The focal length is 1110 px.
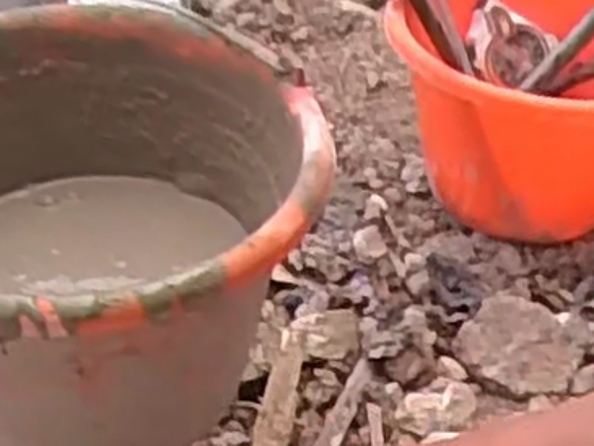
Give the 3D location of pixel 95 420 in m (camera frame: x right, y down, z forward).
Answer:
(-0.093, 0.091, 0.508)

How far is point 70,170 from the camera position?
62.6 centimetres

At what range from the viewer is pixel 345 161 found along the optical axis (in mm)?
921

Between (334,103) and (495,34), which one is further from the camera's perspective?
(334,103)

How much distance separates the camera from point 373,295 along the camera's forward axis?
831mm

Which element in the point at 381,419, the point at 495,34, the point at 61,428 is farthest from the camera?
the point at 495,34

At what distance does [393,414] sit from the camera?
773 millimetres

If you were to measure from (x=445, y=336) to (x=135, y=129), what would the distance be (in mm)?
310

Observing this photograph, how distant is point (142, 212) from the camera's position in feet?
2.022

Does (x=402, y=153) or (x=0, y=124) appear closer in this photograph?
(x=0, y=124)

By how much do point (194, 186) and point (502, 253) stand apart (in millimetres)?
324

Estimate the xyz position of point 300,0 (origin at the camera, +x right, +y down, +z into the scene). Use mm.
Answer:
(3, -216, 1081)

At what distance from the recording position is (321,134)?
0.511 m

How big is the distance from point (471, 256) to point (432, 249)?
0.030 metres

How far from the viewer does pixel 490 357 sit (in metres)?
0.786

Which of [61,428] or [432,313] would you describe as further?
[432,313]

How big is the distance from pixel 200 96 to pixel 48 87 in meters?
0.086

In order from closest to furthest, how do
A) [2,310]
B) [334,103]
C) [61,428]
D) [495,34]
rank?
[2,310] < [61,428] < [495,34] < [334,103]

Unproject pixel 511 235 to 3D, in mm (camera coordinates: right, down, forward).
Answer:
(163, 9, 843)

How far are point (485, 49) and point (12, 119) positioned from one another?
425 mm

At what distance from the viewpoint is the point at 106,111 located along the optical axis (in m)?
0.611

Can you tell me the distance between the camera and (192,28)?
0.580 meters

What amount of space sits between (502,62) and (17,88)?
0.425 m
